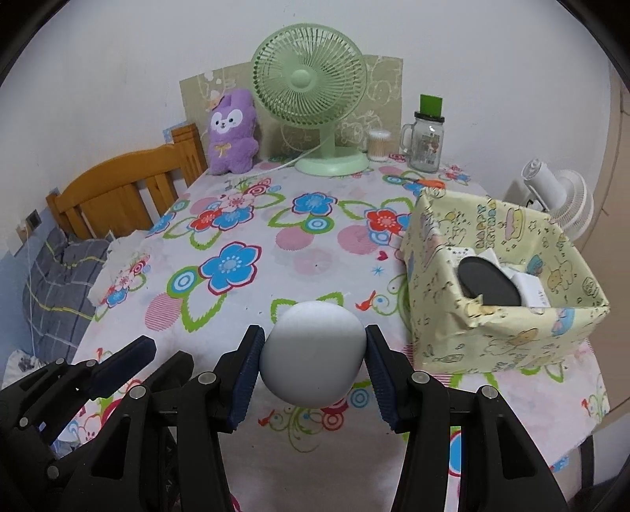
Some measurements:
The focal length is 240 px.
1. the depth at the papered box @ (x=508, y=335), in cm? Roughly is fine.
11cm
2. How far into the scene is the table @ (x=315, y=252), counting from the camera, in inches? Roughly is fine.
12in
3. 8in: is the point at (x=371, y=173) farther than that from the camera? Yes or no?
Yes
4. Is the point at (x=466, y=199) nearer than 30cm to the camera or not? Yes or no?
Yes
